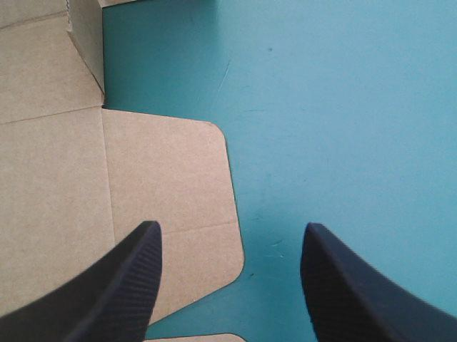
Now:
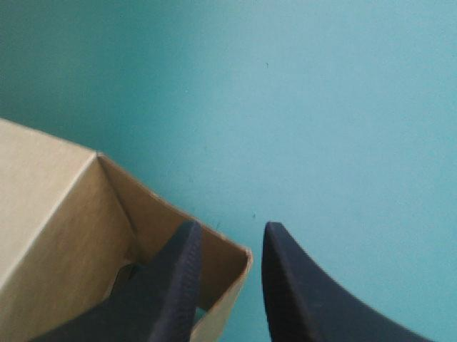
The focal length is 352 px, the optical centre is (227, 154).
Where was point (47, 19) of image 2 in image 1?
out of view
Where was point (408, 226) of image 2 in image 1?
out of view
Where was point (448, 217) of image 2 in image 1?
out of view
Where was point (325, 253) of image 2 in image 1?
[364, 87]
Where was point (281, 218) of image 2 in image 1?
[305, 53]
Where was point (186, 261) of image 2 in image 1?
on the gripper
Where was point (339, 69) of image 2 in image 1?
out of view
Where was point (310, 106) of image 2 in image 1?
out of view
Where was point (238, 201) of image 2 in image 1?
[249, 40]
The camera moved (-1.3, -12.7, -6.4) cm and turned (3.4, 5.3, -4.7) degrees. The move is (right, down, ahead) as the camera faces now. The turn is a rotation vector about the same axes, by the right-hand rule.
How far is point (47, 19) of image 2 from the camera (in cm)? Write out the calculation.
Match in image 1: out of view, so can't triangulate
Depth ~ 43.3 cm
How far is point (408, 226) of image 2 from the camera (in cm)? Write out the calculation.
Match in image 1: out of view, so can't triangulate
Depth ~ 36.1 cm
